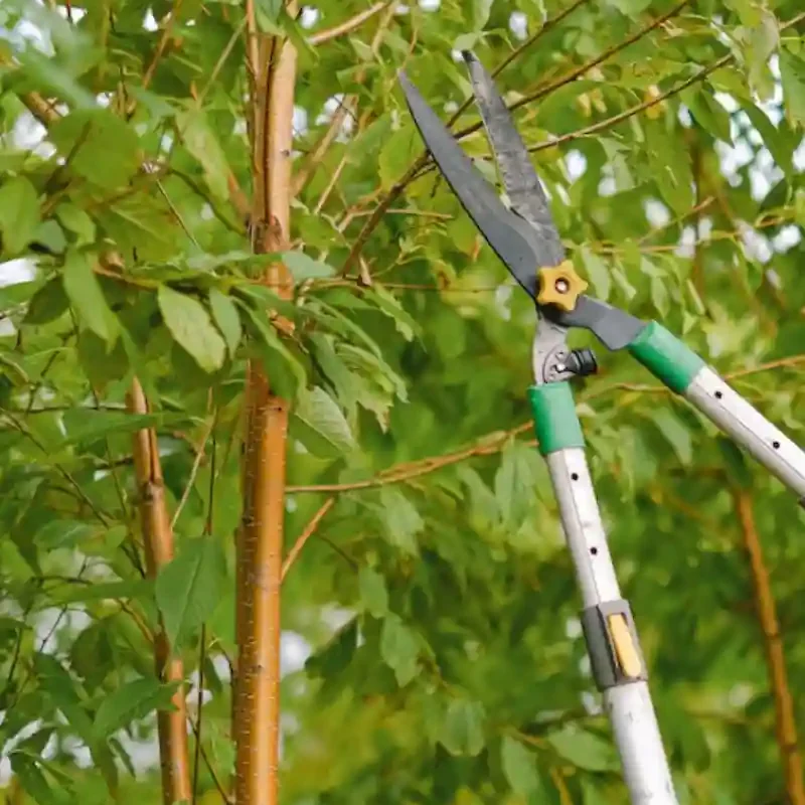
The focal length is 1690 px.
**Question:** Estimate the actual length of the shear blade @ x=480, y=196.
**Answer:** Roughly 0.22 m at its longest.

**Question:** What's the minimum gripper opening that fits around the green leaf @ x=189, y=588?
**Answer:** Probably around 0.05 m.

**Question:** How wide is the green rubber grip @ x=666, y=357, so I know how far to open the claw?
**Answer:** About 0.04 m across.

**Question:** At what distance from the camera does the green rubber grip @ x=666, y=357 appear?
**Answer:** Around 1.42 m.

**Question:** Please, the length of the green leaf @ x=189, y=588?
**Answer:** around 0.10 m

